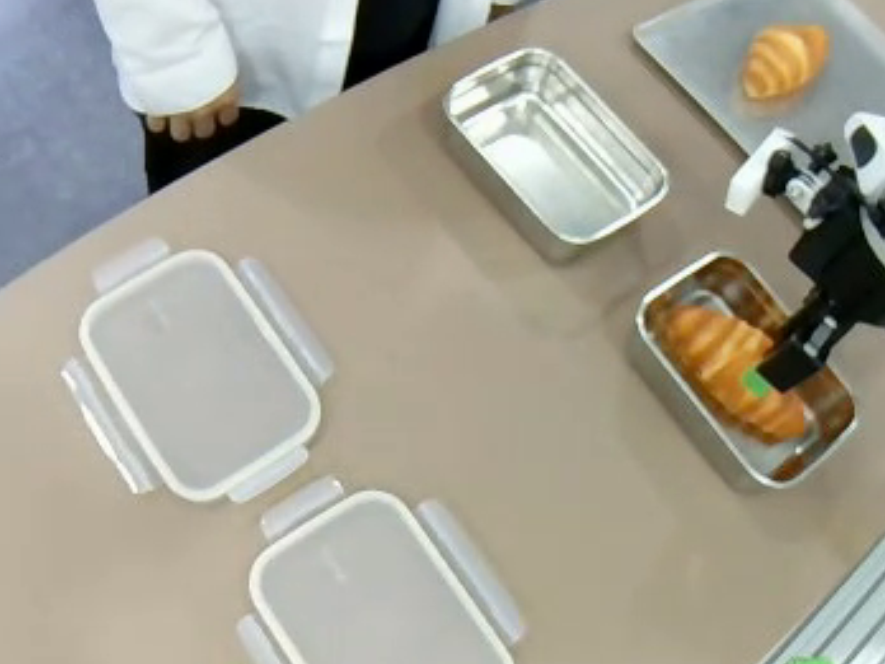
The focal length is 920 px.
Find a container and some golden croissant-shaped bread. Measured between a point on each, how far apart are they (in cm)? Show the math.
Container: pixel (573, 179), depth ≈ 79.7 cm
Golden croissant-shaped bread: pixel (787, 54), depth ≈ 85.8 cm
Offset across the image ≈ 27.6 cm
Depth offset = 85.8 − 79.7 = 6.1 cm
Distance = √(offset across the image² + depth offset²) = √(27.6² + 6.1²) = 28.3 cm
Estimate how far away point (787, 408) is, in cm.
69.2
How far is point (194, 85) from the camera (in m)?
0.701
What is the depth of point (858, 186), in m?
0.548
